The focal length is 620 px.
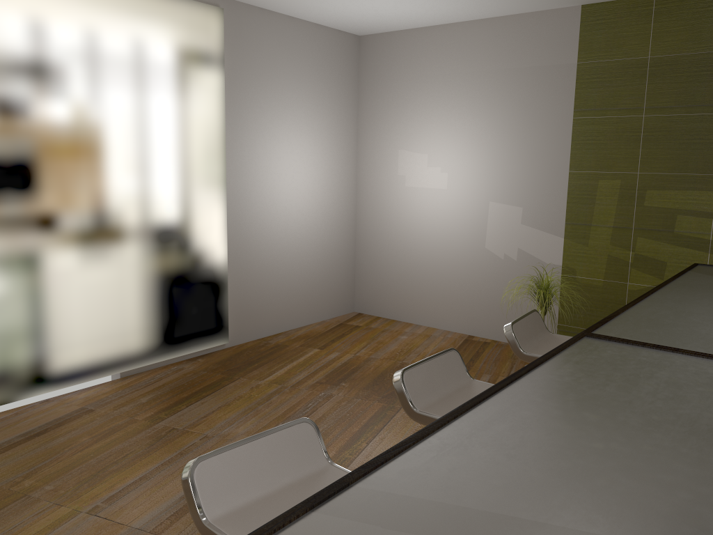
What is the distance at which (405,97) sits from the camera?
5.77m

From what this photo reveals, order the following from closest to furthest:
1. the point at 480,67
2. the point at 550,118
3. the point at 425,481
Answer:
1. the point at 425,481
2. the point at 550,118
3. the point at 480,67

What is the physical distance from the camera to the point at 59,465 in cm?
310

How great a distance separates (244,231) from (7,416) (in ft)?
7.20

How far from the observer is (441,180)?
5.64 metres

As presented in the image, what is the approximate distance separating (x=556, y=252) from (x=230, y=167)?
2.73 m

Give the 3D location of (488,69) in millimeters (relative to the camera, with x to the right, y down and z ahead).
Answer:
(1118, -1679, 5234)

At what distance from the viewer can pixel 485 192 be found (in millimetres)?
5384

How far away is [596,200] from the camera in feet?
15.8

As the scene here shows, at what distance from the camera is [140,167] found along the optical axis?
4276 mm

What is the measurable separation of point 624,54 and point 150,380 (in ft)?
13.7

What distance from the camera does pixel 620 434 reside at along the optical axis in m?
0.93

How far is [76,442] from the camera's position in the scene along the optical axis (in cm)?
337

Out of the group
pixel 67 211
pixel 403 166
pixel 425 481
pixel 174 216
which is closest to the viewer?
pixel 425 481

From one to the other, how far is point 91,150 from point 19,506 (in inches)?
86.9

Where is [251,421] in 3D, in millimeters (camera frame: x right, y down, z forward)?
(-625, 916, 3683)

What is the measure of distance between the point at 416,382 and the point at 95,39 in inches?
126

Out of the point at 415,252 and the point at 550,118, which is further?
the point at 415,252

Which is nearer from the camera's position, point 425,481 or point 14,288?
point 425,481

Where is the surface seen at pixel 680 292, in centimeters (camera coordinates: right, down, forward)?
(106, 8, 201)

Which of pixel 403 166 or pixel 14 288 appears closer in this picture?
pixel 14 288

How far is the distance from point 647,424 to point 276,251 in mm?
4637

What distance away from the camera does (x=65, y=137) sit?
12.6 feet
